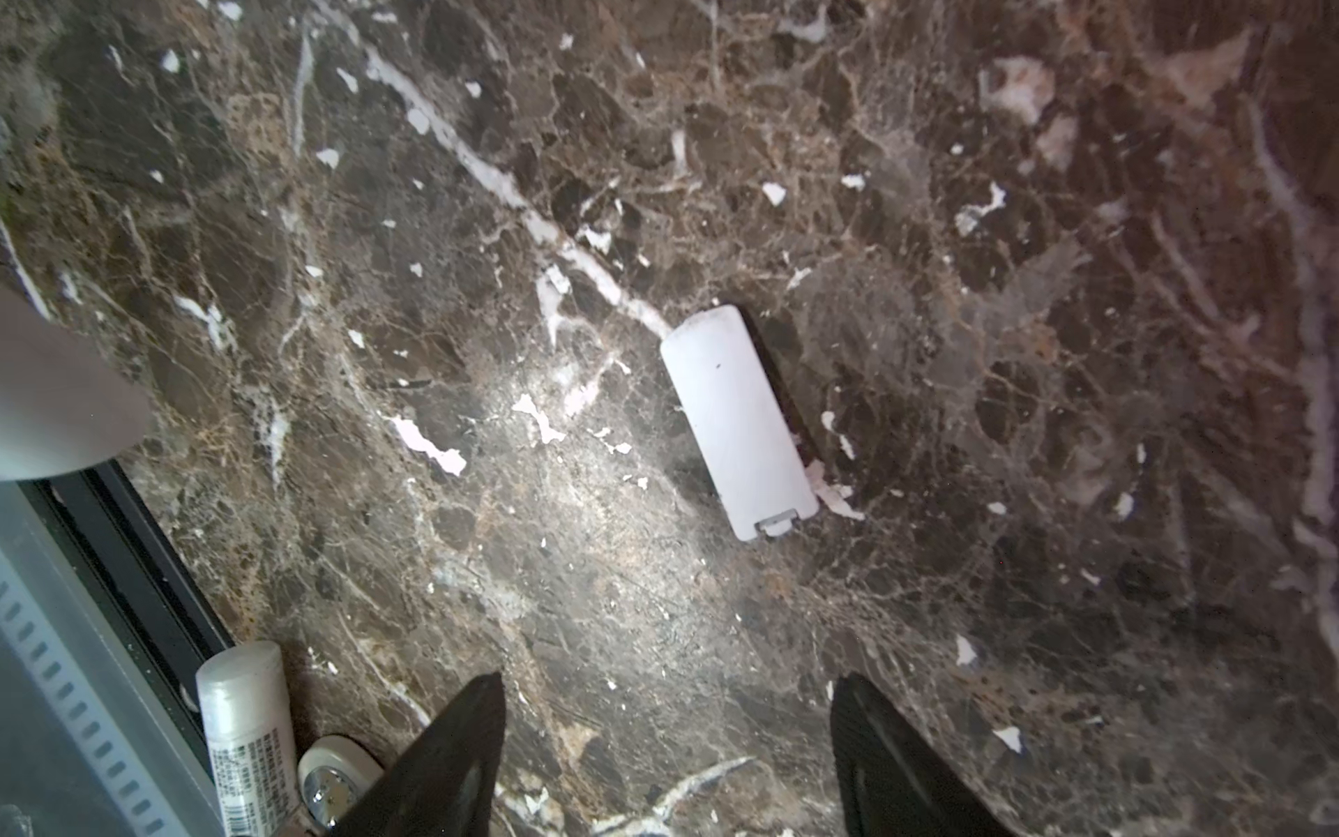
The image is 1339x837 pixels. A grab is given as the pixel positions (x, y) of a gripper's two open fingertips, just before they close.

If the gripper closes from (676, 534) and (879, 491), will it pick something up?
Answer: Yes

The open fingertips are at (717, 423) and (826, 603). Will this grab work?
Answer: No

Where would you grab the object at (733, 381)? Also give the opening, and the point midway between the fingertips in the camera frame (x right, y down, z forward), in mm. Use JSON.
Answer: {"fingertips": [[667, 454], [815, 384]], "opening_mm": 47, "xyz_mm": [22, -4, 137]}

